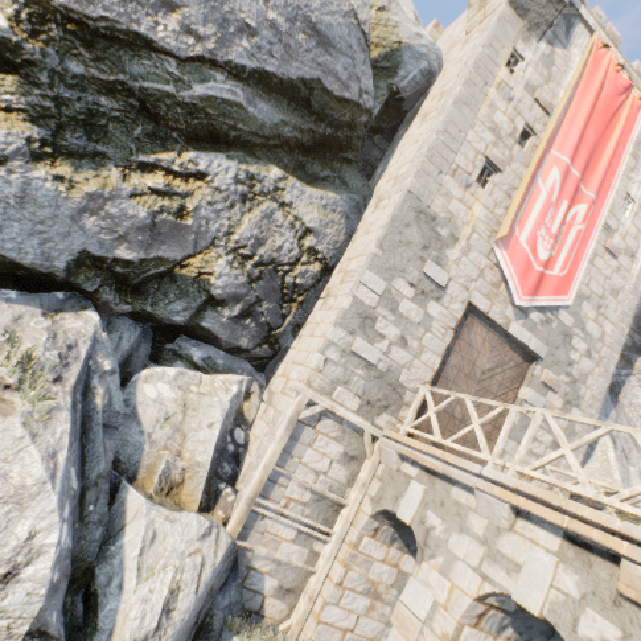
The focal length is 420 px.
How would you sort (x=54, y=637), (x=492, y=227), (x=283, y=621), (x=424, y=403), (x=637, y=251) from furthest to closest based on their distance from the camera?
(x=637, y=251) → (x=492, y=227) → (x=424, y=403) → (x=283, y=621) → (x=54, y=637)

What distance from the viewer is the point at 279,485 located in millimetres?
8769

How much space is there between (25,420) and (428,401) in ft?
23.2

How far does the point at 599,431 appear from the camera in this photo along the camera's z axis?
18.6 ft

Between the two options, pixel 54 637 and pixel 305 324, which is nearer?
pixel 54 637

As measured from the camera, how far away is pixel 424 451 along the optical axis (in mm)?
8121

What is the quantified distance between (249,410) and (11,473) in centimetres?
514

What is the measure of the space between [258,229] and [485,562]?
25.5 ft

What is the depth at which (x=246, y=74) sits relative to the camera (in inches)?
356

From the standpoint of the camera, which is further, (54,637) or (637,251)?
(637,251)

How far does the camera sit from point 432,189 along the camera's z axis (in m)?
10.5

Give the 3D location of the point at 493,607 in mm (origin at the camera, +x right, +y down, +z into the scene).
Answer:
(2589, 4285, 6239)

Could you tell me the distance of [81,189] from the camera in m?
7.29

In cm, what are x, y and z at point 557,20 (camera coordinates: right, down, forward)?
(685, -867, 1225)

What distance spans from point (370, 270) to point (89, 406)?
6.26m

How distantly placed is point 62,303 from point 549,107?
13.4 meters

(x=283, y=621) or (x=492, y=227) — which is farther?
(x=492, y=227)

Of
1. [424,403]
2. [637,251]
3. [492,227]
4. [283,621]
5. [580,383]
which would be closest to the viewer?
[283,621]

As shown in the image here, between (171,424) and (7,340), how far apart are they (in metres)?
3.18

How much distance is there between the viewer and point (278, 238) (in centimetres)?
1019

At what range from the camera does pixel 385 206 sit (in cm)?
1073

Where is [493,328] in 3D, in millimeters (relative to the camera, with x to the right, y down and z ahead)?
(4733, 220, 11491)

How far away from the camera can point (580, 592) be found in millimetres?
5056
